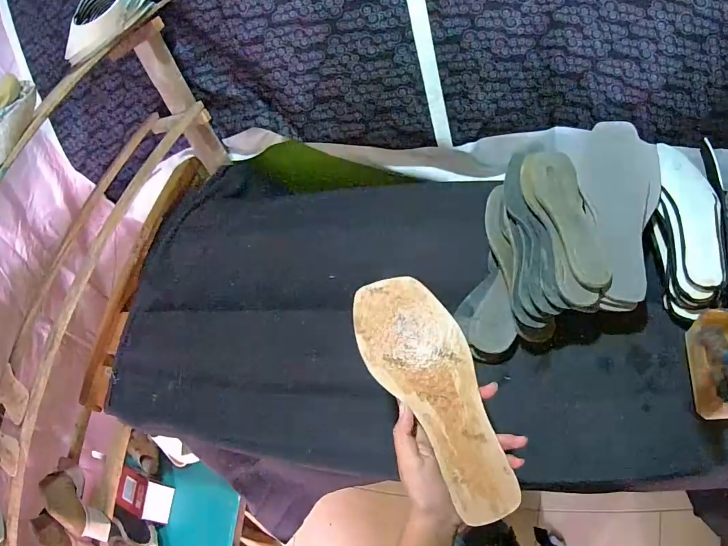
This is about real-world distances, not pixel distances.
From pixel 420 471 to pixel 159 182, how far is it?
0.975 metres

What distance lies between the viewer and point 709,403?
0.326 meters

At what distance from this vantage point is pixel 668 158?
20.02 inches

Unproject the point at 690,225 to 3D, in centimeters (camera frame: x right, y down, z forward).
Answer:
(41.3, -7.4, 42.5)

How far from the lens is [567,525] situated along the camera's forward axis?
99.9 centimetres

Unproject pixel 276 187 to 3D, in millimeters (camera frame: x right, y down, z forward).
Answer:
(-195, -182, 889)

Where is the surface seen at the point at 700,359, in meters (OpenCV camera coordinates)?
(0.361, 0.091, 0.347)

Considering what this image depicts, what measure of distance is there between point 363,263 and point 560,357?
13.28 inches

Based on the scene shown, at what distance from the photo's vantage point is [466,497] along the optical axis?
0.312m

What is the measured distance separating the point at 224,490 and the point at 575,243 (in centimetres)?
83.5

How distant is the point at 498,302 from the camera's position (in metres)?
0.503

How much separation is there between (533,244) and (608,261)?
0.089 metres

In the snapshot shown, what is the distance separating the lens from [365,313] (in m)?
0.391

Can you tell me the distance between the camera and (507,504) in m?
0.307

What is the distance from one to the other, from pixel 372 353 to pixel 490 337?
0.175 m

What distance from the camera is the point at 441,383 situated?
1.126 feet

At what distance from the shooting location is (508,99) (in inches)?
28.27
